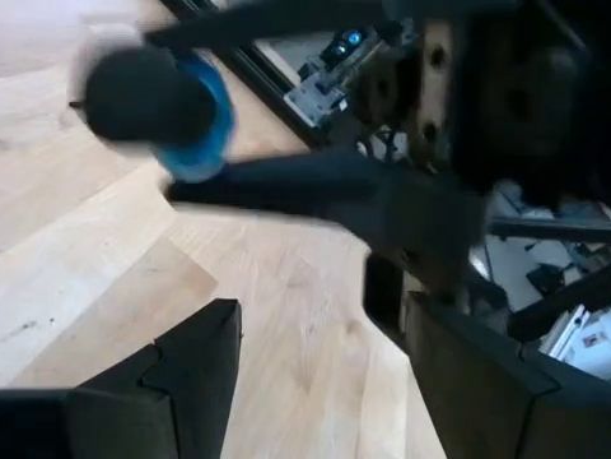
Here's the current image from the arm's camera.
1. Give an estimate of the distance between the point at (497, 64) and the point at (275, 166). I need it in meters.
0.059
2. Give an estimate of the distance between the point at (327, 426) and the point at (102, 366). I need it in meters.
0.149
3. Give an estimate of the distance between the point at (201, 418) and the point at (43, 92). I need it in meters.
0.278
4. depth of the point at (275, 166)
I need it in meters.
0.109
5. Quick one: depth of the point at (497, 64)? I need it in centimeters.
10.2
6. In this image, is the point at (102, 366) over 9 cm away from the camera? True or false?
True.
